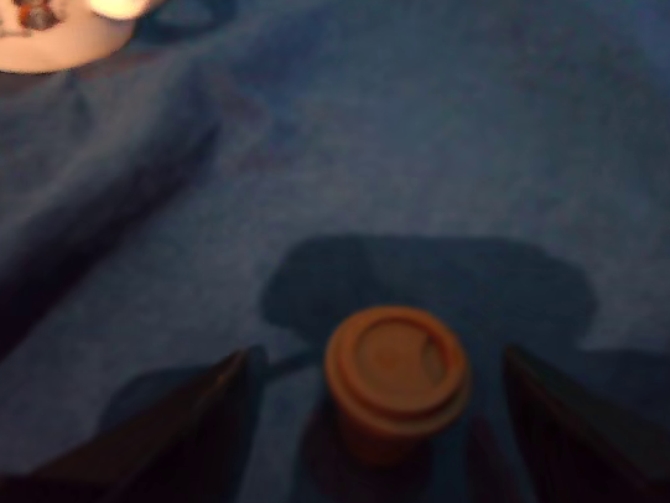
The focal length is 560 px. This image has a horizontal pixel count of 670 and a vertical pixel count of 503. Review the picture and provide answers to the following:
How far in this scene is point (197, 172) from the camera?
7.06 inches

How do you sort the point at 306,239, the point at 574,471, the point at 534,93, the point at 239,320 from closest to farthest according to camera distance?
the point at 574,471 → the point at 239,320 → the point at 306,239 → the point at 534,93

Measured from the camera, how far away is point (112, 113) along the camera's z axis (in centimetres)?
18.5

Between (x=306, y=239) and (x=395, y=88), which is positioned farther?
(x=395, y=88)

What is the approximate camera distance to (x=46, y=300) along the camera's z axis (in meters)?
0.143

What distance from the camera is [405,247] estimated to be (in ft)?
0.556

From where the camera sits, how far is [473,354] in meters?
0.147

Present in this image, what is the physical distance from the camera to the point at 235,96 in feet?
0.650

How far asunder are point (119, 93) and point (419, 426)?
153mm

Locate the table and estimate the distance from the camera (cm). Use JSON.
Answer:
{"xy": [446, 124], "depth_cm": 20.9}

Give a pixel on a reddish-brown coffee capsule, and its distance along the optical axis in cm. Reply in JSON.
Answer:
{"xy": [394, 379], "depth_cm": 11.2}

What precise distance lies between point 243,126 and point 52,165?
6.0cm

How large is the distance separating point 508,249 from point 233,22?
0.150 meters

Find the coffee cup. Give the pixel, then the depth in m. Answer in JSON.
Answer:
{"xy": [39, 3], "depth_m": 0.194}

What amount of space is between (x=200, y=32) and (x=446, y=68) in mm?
103

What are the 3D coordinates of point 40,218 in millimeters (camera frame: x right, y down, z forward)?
(-73, -8, 141)

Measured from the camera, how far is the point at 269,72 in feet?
0.695

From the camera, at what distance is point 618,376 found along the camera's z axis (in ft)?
0.477

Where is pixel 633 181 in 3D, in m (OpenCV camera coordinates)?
(0.104, -0.025, 0.193)

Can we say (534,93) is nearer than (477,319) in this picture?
No
